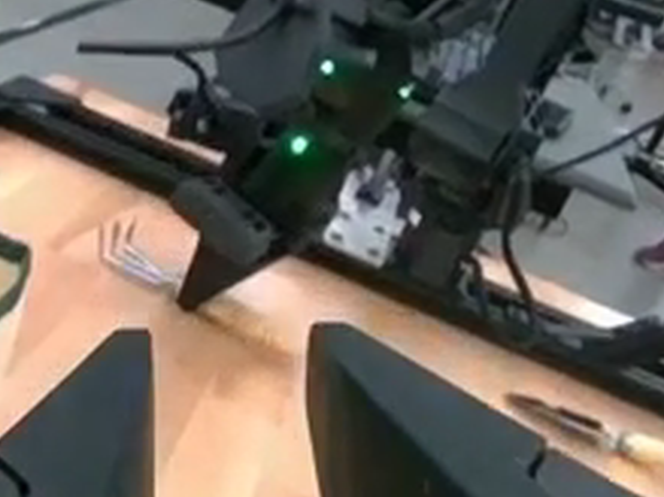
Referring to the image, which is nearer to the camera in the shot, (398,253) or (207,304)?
(207,304)

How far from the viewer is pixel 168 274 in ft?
2.19

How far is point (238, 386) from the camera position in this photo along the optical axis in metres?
0.58

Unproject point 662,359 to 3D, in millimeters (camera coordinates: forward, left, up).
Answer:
(775, -232, -78)

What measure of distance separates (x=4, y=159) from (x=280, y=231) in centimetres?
25.6

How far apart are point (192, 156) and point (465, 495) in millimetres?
776

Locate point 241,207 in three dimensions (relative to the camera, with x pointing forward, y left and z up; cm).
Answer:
(57.6, 5.4, 2.4)

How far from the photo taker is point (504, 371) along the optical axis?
0.74 meters

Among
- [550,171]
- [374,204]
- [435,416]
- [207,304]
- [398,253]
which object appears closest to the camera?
[435,416]

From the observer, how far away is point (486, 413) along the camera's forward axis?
8.7 cm

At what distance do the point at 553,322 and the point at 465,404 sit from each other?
71.5 cm

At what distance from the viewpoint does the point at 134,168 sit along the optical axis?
782mm

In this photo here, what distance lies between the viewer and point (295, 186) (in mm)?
586

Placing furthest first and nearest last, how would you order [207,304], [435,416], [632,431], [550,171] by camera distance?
[550,171], [632,431], [207,304], [435,416]

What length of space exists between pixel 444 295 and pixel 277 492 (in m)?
0.30

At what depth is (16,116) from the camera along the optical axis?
77.5cm

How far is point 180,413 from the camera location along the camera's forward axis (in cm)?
53.7

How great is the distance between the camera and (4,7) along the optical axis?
363.9 cm

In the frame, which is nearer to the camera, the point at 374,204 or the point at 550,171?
the point at 374,204

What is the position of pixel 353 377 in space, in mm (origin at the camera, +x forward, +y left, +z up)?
(93, -2, -12)

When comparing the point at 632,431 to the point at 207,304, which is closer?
the point at 207,304

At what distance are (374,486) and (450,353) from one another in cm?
65.5

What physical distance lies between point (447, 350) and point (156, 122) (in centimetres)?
34.6
